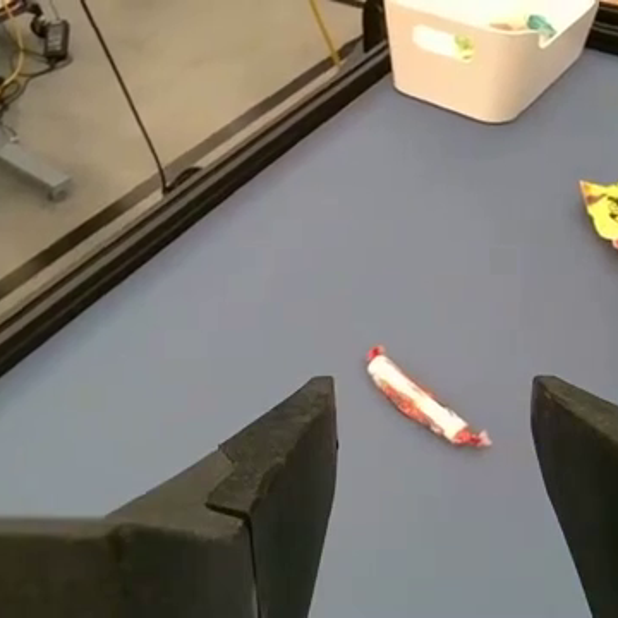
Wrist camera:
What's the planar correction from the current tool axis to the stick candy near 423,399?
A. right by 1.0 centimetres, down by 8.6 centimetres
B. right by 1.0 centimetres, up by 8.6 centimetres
A
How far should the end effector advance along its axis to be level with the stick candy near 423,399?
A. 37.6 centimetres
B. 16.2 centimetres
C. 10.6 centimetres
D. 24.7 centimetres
B
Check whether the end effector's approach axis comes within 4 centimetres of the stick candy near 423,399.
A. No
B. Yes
A
